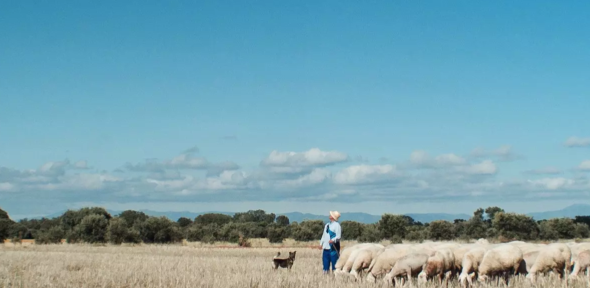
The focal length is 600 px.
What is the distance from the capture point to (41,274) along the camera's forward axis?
20241mm

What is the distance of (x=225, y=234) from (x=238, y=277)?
47.1 m

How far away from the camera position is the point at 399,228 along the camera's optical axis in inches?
2279

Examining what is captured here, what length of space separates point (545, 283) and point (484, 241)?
5619mm

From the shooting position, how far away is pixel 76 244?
52237 mm

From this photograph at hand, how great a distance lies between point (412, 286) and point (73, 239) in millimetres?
46801

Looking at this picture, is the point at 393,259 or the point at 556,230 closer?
the point at 393,259

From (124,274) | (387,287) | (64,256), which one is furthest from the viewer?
(64,256)

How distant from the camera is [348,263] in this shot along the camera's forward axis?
1914 cm

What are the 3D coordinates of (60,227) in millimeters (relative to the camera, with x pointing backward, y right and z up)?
(-57839, -22556, -8060)

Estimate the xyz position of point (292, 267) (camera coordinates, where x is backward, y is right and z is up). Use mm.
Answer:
(-22178, -91, -4596)

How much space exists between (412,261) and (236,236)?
46592mm

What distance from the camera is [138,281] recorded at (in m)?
17.4

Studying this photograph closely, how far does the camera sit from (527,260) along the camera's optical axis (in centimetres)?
1811

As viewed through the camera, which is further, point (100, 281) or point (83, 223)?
point (83, 223)

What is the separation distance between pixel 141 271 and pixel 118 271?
2.70 ft

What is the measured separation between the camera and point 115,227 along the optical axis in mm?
54462

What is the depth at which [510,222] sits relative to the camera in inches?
2178

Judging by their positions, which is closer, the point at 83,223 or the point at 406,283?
the point at 406,283

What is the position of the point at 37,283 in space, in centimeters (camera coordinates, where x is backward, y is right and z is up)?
(-1734, -743, -402)

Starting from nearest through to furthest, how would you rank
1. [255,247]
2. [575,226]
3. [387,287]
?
[387,287] → [255,247] → [575,226]

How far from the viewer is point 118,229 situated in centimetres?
5442

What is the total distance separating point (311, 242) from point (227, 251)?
2019 centimetres
